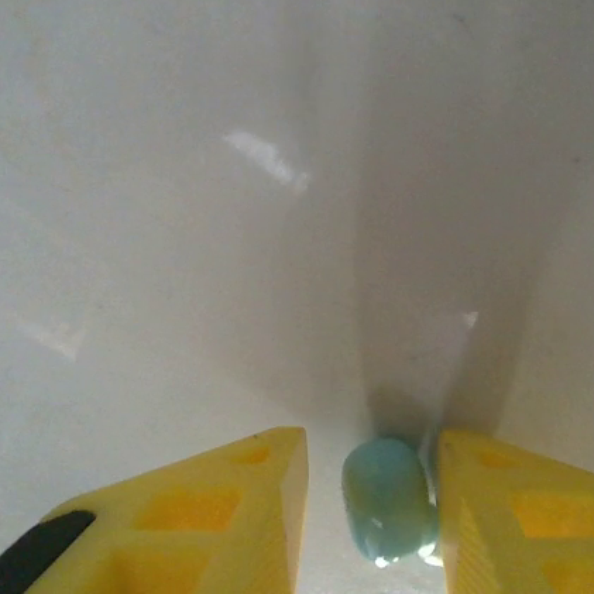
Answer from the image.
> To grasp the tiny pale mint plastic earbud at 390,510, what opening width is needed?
13mm.
